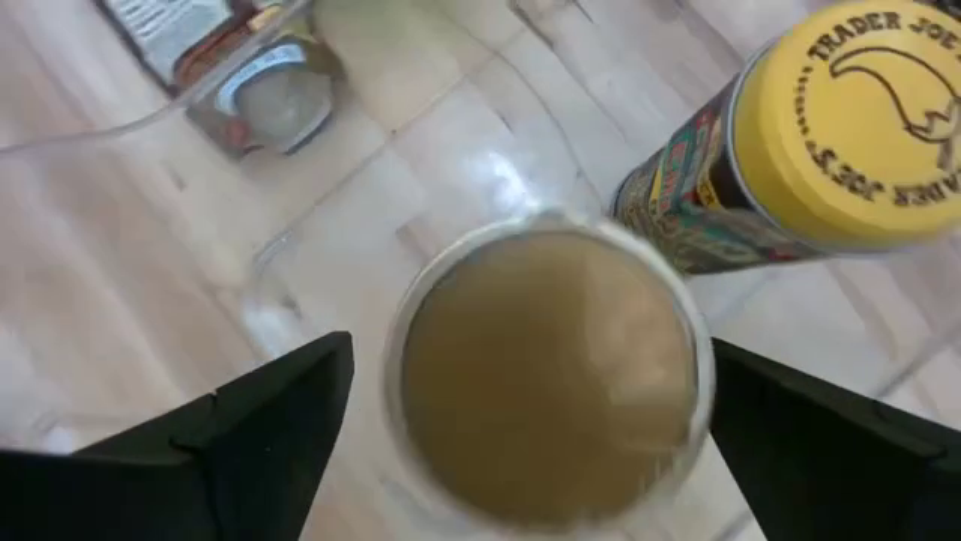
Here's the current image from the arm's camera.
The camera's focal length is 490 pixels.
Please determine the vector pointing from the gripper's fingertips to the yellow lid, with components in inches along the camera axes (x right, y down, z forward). (2.3, -1.8, -0.8)
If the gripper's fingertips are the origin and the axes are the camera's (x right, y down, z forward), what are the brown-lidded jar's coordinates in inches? (0.1, -0.1, -0.9)
